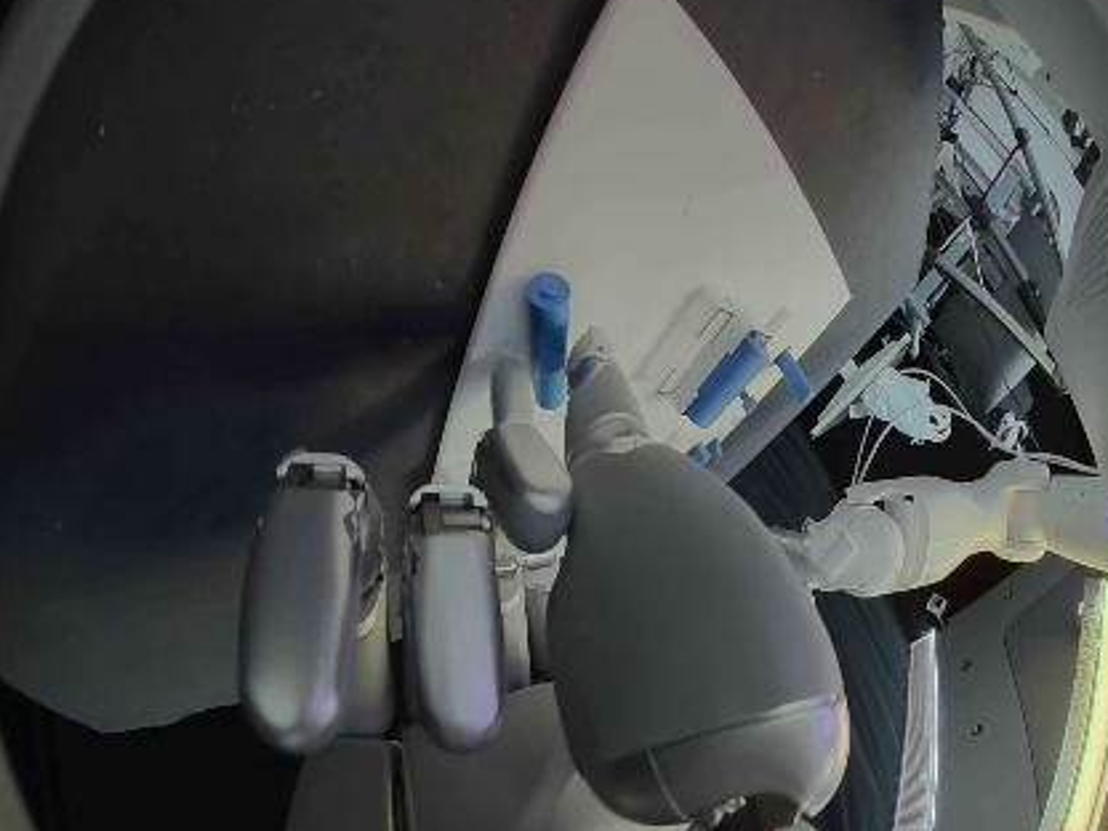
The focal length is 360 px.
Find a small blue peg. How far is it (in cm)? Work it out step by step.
Location: (544, 323)
Edge pixels: (548, 273), (548, 408)
Apparent size = 408 - 273 = 135 px
Physical size ~ 4.4 cm
Distance from the camera = focal length * physical size / apparent size = 360 * 4.4 / 135 = 11.7 cm
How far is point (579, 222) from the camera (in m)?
0.104
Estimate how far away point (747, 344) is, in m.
0.188
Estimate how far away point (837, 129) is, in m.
0.122
